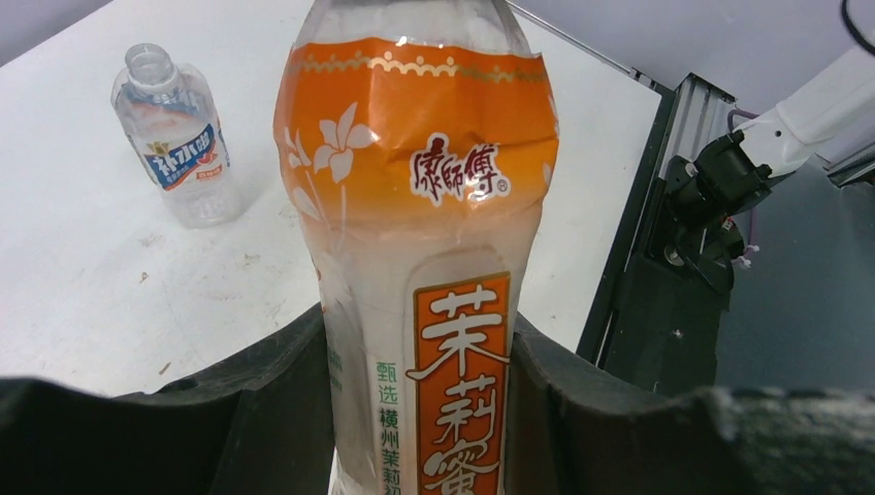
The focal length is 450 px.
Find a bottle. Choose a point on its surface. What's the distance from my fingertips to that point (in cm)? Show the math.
Where the fingertips would meet: pixel (419, 303), depth ≈ 14.9 cm
Bottle: pixel (162, 98), depth ≈ 31.2 cm
Forward = object depth - fingertip depth = 31.2 - 14.9 = 16.3 cm
Right of the fingertips ≈ -18.8 cm
Down from the fingertips ≈ -12.6 cm
Total distance = √(forward² + right² + down²) = √(16.3² + (-18.8)² + (-12.6)²) = 27.9 cm
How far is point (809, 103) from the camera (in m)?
0.424
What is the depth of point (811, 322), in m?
0.596
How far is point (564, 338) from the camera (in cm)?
49.9
